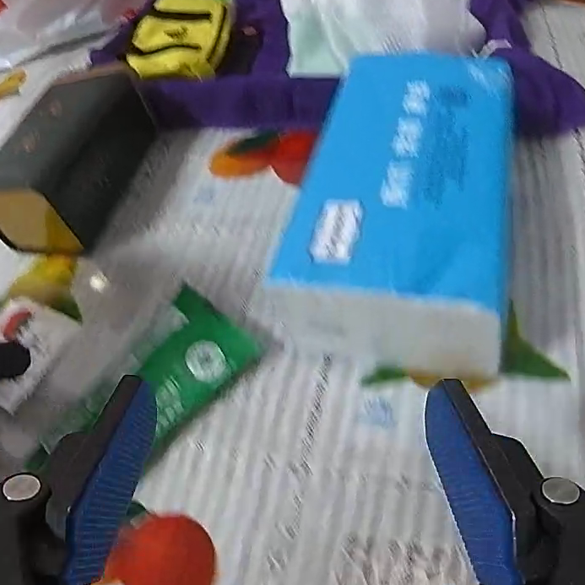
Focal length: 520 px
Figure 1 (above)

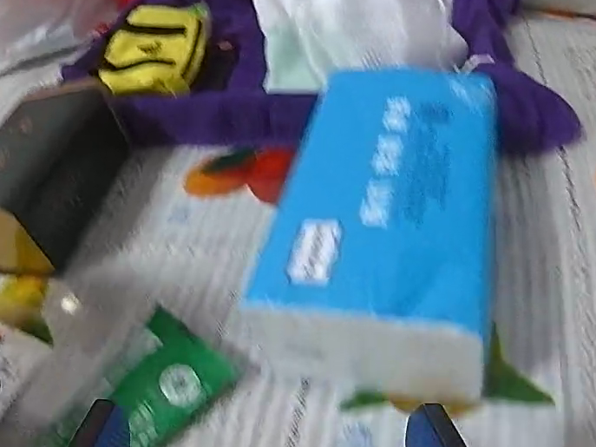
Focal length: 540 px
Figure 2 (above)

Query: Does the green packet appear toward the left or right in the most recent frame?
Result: left
